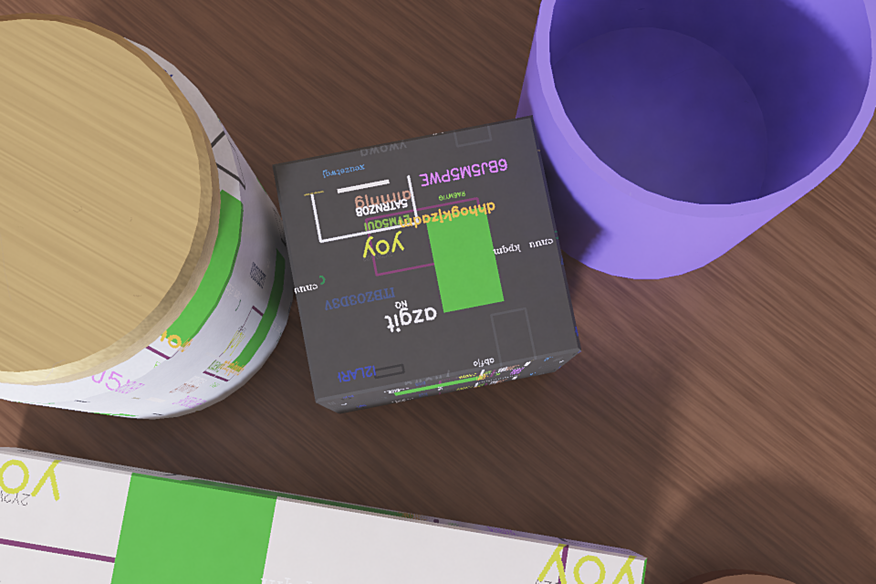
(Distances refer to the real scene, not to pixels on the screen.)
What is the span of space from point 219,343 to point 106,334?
0.054 m

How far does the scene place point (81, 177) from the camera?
0.281 m

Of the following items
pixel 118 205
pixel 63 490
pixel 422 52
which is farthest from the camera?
pixel 422 52

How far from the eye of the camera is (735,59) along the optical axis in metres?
0.417

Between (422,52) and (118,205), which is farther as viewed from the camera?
(422,52)

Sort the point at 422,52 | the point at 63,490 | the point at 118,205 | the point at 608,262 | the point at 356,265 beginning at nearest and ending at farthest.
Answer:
the point at 118,205
the point at 356,265
the point at 63,490
the point at 608,262
the point at 422,52

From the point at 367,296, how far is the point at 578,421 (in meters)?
0.104

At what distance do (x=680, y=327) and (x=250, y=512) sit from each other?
13.9 centimetres

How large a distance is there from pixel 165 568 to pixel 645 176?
0.591 feet

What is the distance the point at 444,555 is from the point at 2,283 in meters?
0.147

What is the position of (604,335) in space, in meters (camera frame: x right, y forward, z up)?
(0.050, 0.416, -0.013)

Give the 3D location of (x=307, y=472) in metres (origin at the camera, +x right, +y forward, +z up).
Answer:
(-0.039, 0.411, -0.053)

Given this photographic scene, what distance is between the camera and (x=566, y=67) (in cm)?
42.2

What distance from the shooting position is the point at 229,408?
41.3 cm

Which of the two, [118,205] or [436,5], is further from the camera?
[436,5]

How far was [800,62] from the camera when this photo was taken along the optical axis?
0.373 meters

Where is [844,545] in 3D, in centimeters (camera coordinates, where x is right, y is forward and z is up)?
(12.0, 40.8, -7.5)

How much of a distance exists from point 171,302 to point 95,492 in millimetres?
114

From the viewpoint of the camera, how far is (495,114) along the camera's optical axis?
1.392 feet

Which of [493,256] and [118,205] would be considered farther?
[493,256]

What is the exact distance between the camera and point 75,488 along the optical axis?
373 millimetres

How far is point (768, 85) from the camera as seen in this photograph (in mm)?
405

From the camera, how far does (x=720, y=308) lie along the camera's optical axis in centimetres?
41.7
